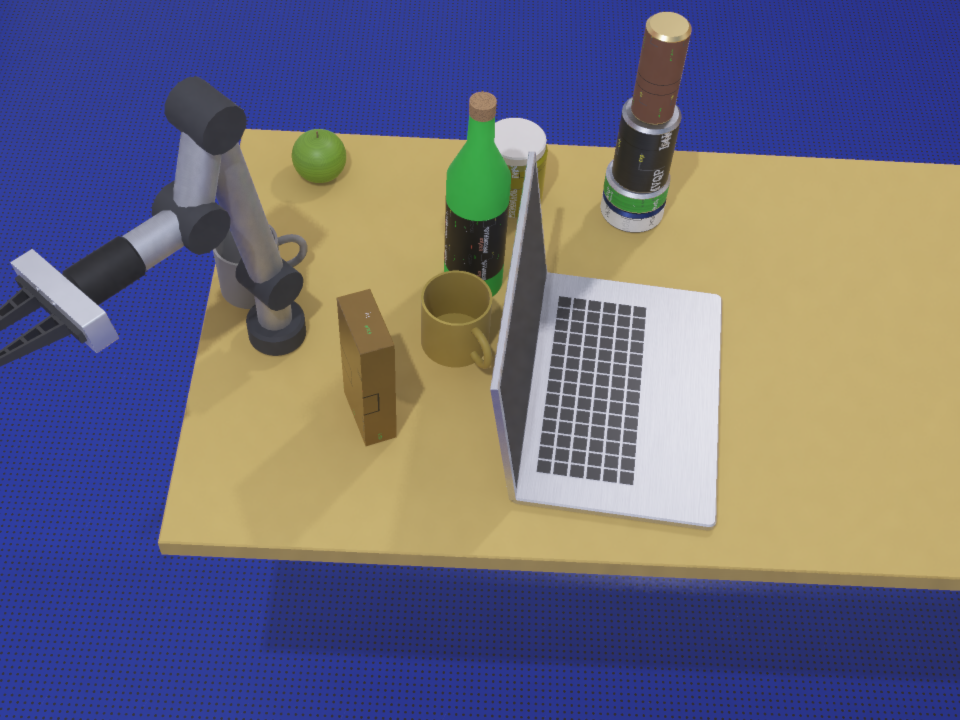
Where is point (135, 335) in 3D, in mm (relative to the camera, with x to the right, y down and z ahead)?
(-680, -48, 2480)

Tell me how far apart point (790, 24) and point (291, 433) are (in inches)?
85.06

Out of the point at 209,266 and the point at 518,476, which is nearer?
the point at 518,476

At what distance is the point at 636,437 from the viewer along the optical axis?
4.812 feet

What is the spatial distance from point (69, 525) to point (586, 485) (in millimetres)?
1173

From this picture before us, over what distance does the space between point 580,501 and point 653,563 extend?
0.11m

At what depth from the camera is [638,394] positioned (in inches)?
59.20

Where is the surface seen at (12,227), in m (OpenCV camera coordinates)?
(-0.981, -0.278, 2.636)

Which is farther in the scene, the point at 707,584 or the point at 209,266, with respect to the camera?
the point at 209,266

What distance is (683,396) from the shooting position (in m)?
1.51

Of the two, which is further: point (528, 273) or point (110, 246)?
point (528, 273)

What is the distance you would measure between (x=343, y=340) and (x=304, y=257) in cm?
23.0

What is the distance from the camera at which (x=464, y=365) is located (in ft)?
5.03

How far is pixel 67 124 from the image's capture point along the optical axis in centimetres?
282.7

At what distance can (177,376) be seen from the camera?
7.957 ft

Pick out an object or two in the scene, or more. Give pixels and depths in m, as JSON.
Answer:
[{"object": "bottle", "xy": [478, 199], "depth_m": 1.447}, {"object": "laptop", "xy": [605, 389], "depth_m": 1.506}]

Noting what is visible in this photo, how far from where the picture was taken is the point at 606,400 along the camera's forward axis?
4.914ft

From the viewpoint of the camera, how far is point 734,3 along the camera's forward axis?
3186mm
